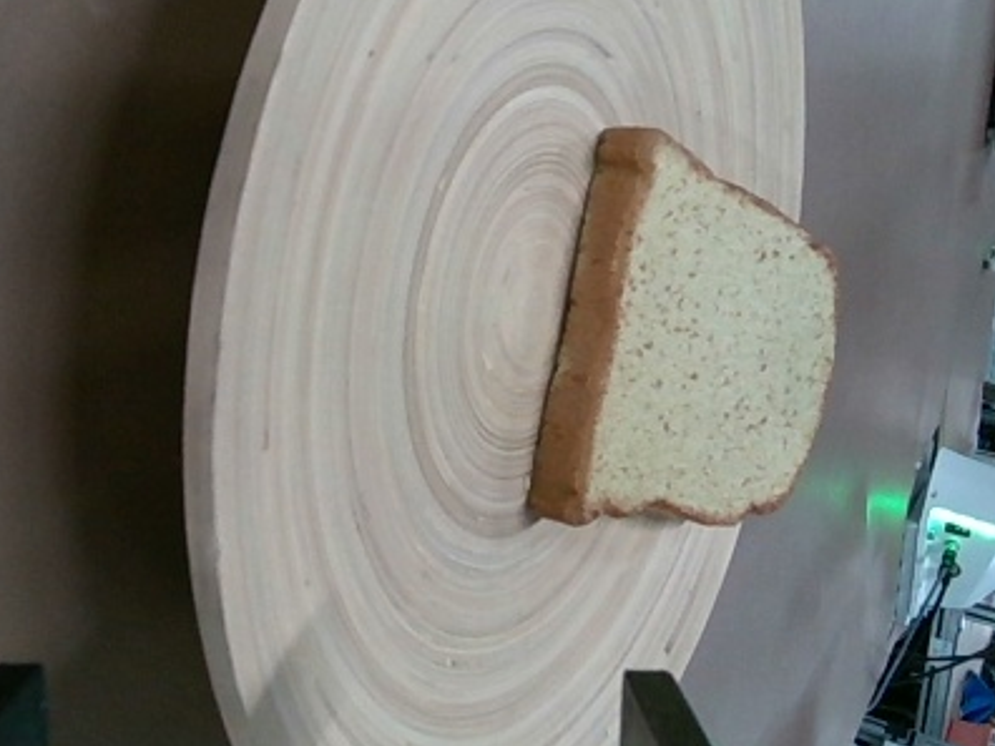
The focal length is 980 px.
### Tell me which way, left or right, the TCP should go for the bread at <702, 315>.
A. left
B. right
B. right

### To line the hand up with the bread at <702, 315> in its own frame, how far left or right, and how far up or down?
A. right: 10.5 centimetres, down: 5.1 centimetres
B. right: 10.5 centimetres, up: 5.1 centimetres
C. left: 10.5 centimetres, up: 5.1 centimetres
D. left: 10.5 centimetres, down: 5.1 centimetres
B. right: 10.5 centimetres, up: 5.1 centimetres

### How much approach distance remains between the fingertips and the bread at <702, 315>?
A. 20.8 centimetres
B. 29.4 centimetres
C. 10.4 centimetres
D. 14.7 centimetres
D. 14.7 centimetres

